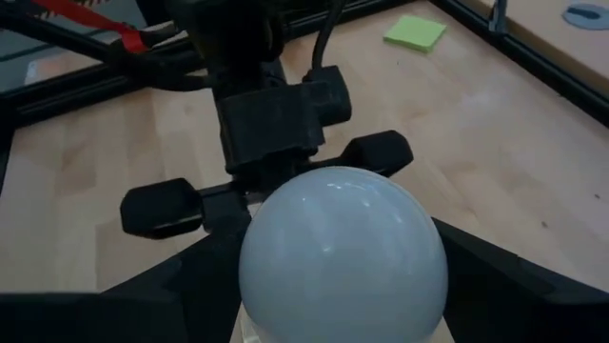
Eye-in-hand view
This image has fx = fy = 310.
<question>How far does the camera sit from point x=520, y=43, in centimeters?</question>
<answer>45.1 centimeters</answer>
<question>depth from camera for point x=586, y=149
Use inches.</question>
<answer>14.0 inches</answer>
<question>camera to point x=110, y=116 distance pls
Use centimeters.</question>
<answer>46.2 centimeters</answer>
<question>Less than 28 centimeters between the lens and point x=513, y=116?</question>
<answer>nope</answer>
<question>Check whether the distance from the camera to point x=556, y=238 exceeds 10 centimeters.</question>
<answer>yep</answer>
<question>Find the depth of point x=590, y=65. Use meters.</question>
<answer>0.433 meters</answer>
